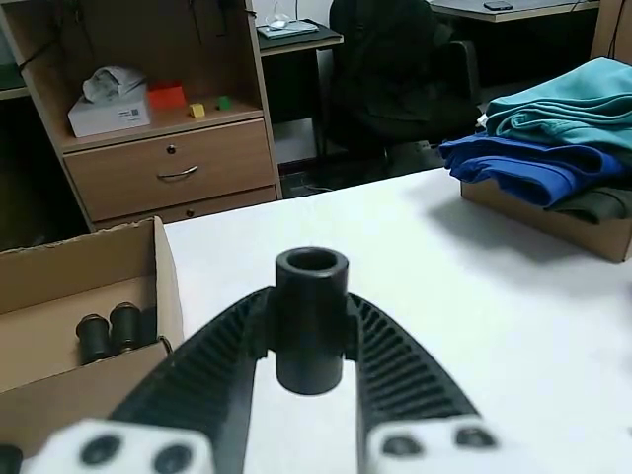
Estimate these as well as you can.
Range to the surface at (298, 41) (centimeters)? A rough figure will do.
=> 129 centimeters
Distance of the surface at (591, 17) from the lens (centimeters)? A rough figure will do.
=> 143 centimeters
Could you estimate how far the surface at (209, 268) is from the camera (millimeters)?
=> 367 millimeters
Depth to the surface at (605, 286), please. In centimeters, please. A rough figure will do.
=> 29 centimeters
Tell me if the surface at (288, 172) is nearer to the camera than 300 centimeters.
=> yes
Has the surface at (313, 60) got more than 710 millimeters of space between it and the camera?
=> yes
